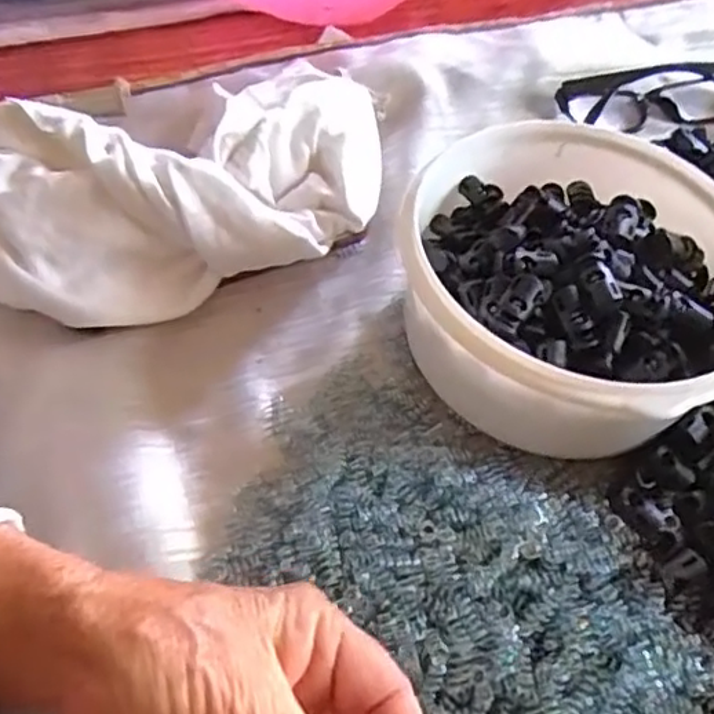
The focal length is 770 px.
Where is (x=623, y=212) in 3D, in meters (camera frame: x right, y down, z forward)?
(0.121, -0.066, 0.348)

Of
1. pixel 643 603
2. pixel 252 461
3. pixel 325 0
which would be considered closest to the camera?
pixel 643 603

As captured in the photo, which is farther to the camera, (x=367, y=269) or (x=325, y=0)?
(x=325, y=0)

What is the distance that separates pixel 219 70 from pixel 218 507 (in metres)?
0.31

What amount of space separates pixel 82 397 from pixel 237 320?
84mm

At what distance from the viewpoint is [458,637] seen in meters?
0.30

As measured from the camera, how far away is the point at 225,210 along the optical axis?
14.04 inches

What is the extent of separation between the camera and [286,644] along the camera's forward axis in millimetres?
258

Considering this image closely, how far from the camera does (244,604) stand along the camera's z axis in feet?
0.85

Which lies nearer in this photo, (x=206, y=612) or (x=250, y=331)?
(x=206, y=612)

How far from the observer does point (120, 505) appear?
335 mm

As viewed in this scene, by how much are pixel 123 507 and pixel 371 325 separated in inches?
5.84

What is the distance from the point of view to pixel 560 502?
328mm

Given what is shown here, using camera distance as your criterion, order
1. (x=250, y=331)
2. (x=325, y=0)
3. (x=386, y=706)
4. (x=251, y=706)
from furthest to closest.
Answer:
(x=325, y=0), (x=250, y=331), (x=386, y=706), (x=251, y=706)

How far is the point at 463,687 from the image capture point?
0.30m

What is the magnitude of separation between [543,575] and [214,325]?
19.7 centimetres

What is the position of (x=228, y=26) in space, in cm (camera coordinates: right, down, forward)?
(-9.2, -23.6, 53.4)

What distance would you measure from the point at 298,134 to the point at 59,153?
0.12 m

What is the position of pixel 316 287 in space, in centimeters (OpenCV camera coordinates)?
(-2.2, -3.8, 41.4)

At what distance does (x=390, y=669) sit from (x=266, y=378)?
0.16 m

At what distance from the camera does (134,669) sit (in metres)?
0.23

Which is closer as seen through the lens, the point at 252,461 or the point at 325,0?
the point at 252,461

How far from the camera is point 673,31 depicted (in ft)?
1.81
